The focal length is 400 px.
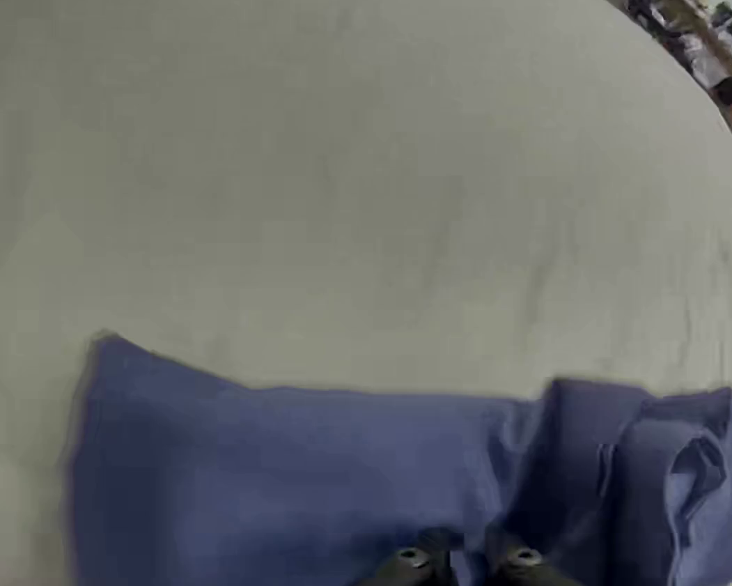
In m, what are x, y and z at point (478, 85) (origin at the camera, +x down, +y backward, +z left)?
(-0.132, -0.223, -0.063)

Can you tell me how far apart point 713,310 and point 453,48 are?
0.929ft

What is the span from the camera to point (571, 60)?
303 millimetres

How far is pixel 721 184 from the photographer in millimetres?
377

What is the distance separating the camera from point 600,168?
0.773 ft

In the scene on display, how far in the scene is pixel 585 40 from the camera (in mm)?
357

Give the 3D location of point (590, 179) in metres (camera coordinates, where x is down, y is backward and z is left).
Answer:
(-0.080, -0.225, -0.141)

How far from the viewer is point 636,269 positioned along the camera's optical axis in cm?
20.6

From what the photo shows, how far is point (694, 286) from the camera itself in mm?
232

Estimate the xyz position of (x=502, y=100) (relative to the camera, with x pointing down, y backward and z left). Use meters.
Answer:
(-0.125, -0.225, -0.079)

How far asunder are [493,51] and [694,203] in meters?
0.246

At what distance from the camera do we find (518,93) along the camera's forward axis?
0.774 ft

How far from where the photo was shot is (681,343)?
19.8 centimetres

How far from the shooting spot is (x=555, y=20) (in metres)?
0.345

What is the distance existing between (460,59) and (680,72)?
77.9 cm
